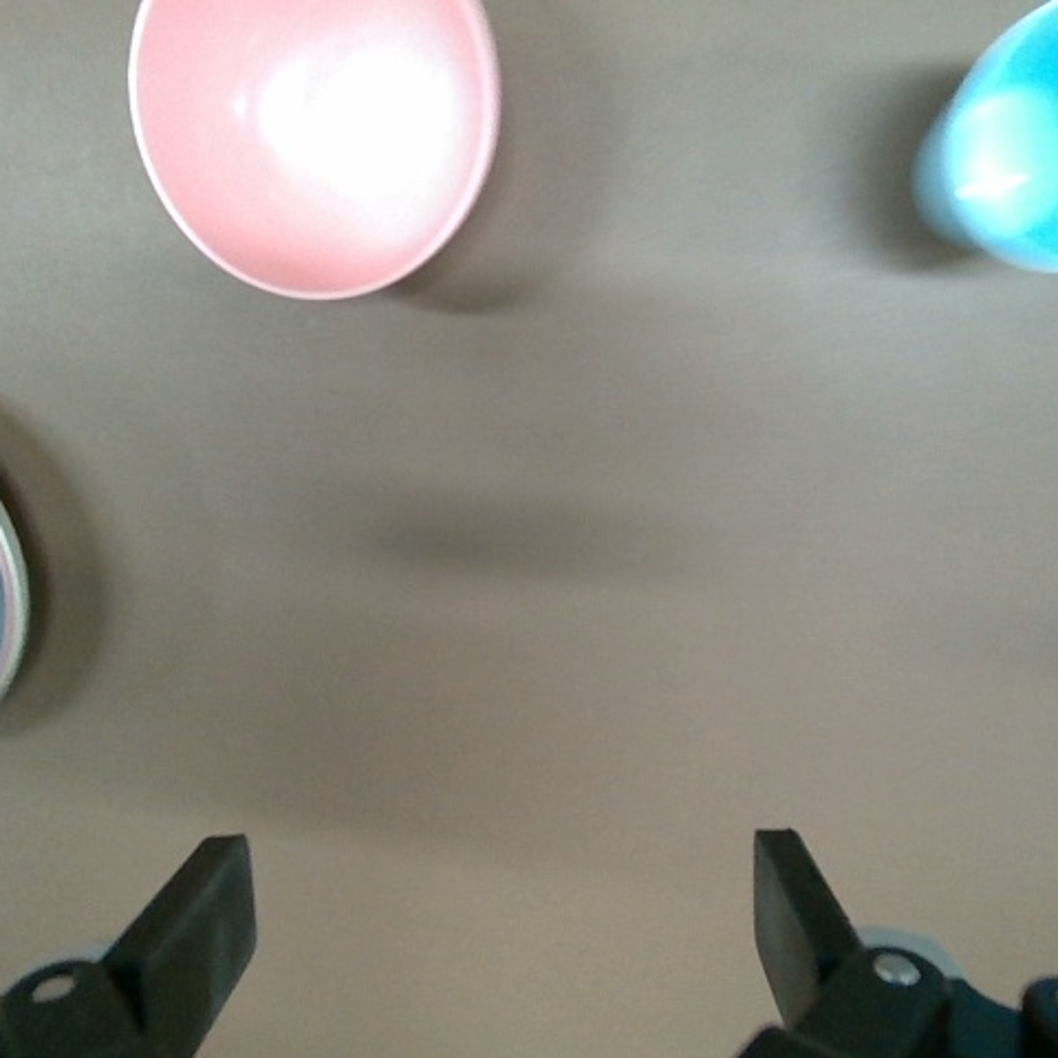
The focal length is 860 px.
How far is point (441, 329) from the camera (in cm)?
36.7
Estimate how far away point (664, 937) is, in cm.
43.6
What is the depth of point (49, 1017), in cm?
9.8
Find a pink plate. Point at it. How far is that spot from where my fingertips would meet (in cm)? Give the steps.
Where the fingertips would meet: pixel (506, 843), depth ≈ 16.4 cm
Pink plate: pixel (316, 133), depth ≈ 34.4 cm
Ahead = object depth - fingertip depth = 34.4 - 16.4 = 18.0 cm
Right of the fingertips ≈ -8.9 cm
Down from the fingertips ≈ -22.2 cm
Distance = √(ahead² + right² + down²) = √(18.0² + (-8.9)² + (-22.2)²) = 29.9 cm
